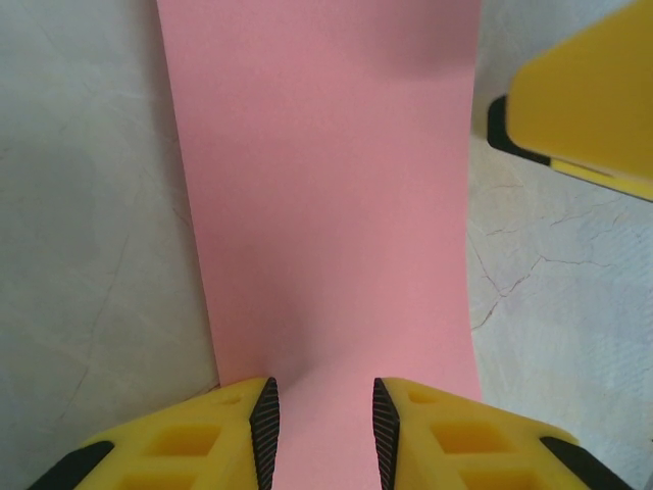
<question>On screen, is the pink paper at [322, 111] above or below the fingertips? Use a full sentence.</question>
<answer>In the image, the pink paper at [322, 111] is above the fingertips.</answer>
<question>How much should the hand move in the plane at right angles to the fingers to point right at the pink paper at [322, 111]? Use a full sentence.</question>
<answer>To point right at the pink paper, I need to shift 0.0 cm to the left and 5.9 cm up.</answer>
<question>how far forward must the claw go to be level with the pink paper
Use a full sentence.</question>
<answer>The remaining forward travel before the fingers are even with the pink paper is 3.5 cm.</answer>
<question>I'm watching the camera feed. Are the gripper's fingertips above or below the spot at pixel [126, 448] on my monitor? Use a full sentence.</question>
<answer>In the image, the gripper's fingertips are above the spot at pixel [126, 448].</answer>
